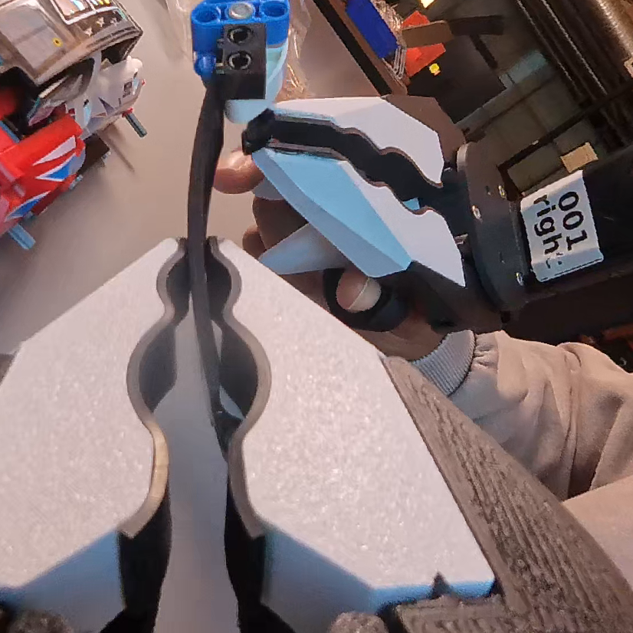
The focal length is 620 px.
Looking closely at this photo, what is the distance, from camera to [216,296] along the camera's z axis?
123 mm

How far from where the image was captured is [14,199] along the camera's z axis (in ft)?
0.515

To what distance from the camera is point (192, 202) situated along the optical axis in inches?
5.03

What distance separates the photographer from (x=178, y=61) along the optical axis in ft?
1.628
